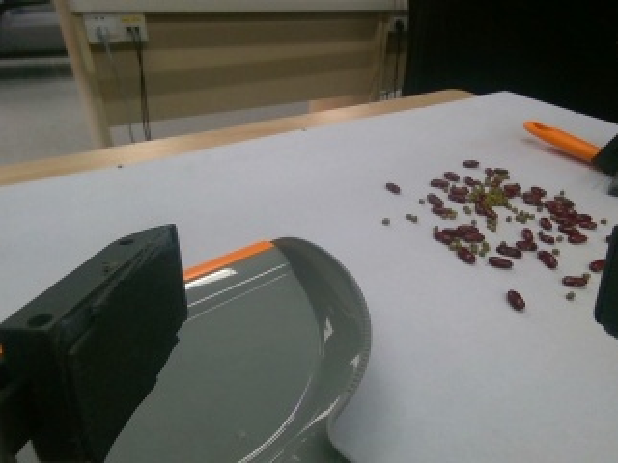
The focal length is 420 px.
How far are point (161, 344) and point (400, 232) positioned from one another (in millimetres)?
246

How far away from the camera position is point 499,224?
317 millimetres

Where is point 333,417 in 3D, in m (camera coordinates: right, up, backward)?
(0.009, -0.065, -0.146)

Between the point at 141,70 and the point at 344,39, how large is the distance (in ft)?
2.609

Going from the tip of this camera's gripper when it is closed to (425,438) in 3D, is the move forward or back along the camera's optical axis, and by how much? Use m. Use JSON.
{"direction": "forward", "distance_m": 0.061}

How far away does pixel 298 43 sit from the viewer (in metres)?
1.638

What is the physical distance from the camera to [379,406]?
18.6 centimetres

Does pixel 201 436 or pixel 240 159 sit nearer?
pixel 201 436

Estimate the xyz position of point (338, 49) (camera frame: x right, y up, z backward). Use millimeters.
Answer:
(127, 756, -1721)

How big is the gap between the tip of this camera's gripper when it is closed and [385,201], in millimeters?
242

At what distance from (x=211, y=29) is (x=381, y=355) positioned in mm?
1532

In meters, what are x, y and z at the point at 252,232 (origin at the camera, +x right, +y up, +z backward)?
(-0.040, -0.001, -0.303)

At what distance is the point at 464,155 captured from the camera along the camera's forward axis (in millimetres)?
434

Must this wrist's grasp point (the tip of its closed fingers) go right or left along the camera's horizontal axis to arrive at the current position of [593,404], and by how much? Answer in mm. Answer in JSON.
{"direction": "right", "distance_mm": 113}

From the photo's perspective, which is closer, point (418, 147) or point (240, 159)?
point (240, 159)

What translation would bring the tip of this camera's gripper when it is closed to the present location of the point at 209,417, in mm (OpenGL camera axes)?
(-62, -72, -69)

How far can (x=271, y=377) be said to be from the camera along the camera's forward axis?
0.199 m

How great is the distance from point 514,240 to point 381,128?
252 mm

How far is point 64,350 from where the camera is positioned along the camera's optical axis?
0.059m

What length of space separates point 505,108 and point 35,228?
587 mm

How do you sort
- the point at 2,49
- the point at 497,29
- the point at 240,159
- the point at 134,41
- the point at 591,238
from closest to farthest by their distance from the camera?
the point at 591,238 < the point at 240,159 < the point at 497,29 < the point at 134,41 < the point at 2,49

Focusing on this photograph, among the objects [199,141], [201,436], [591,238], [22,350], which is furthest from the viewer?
[199,141]

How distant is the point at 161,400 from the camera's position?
18.6 cm

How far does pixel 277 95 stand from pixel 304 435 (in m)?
1.676

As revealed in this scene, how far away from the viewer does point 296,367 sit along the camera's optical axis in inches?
7.99

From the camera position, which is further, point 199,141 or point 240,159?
point 199,141

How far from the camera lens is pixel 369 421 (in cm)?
17.9
